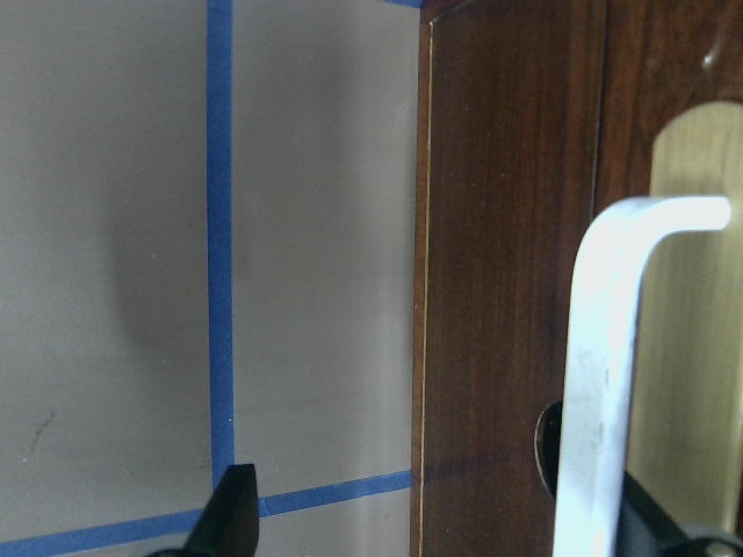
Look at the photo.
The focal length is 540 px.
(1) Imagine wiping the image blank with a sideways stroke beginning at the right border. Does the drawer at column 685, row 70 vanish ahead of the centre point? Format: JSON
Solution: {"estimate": "yes"}
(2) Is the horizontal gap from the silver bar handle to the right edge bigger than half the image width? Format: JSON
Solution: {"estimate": "no"}
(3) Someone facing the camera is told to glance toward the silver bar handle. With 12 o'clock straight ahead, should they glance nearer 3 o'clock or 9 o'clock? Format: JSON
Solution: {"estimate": "9 o'clock"}
